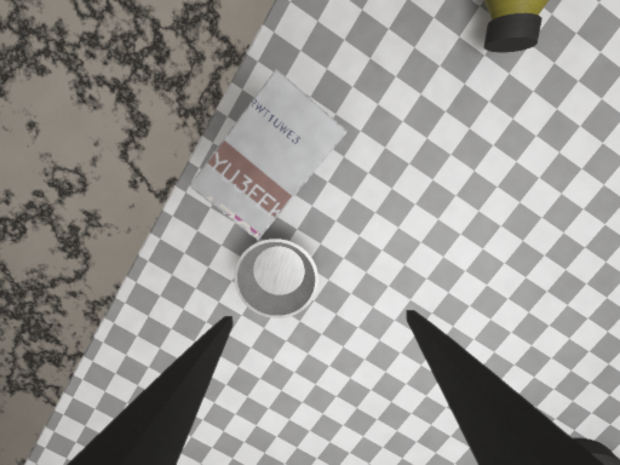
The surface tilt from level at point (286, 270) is 0°.
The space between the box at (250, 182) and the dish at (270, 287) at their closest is 2.0 centimeters.
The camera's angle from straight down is 13°.
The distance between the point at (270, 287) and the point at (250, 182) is 14.2 centimeters.
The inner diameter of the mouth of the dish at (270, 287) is 6.1 centimeters.
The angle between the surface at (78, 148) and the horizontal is 0°.
